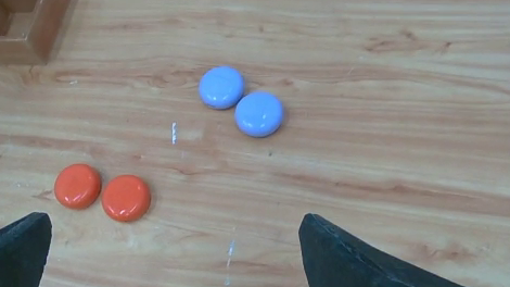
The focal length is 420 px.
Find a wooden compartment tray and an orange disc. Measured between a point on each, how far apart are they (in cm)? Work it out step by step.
Wooden compartment tray: at (3, 23), depth ≈ 58.1 cm
Orange disc: at (126, 197), depth ≈ 42.0 cm
Gap across the image ≈ 30.2 cm
Depth gap = 58.1 - 42.0 = 16.1 cm
Total distance = sqrt(gap across the image^2 + depth gap^2) = sqrt(30.2^2 + 16.1^2) = 34.2 cm
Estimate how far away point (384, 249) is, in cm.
37.1
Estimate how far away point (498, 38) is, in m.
0.434
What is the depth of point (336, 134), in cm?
42.6
